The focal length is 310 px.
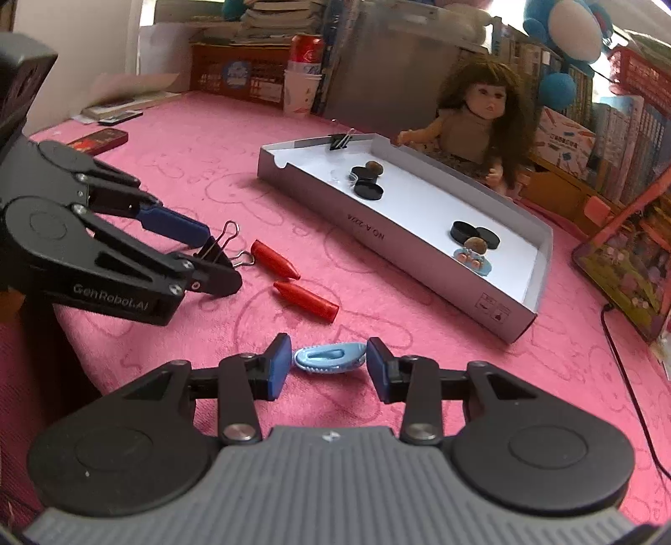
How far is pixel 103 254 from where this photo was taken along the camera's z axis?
10.2 cm

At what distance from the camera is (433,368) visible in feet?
0.29

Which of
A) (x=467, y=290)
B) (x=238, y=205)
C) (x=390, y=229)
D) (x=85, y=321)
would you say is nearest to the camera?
(x=85, y=321)

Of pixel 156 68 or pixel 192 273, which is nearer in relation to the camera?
pixel 192 273

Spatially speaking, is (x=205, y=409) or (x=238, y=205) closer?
(x=205, y=409)

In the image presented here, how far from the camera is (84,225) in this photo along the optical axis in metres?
0.11

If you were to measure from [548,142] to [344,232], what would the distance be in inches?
18.07

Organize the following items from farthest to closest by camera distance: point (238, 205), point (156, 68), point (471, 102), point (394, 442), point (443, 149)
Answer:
point (156, 68), point (443, 149), point (471, 102), point (238, 205), point (394, 442)

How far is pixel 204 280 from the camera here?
168 mm

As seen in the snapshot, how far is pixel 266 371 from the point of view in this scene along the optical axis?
0.10 m

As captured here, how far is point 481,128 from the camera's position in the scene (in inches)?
16.78

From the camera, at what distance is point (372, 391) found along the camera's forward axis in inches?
6.34

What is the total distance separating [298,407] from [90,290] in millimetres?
112

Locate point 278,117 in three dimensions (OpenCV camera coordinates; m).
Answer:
(-0.106, -0.298, 0.570)

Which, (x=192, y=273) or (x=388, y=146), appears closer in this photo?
(x=192, y=273)

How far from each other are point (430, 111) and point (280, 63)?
34.9cm

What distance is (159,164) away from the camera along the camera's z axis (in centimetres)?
32.4

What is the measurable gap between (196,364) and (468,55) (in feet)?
2.04

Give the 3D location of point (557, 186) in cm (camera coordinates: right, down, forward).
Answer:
(41.4, -14.7, 45.1)

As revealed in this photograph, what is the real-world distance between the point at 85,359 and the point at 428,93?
629 millimetres

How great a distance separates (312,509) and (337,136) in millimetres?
420

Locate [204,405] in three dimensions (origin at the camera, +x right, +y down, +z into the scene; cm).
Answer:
(-6.0, 6.6, 12.9)

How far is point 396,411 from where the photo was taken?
155mm
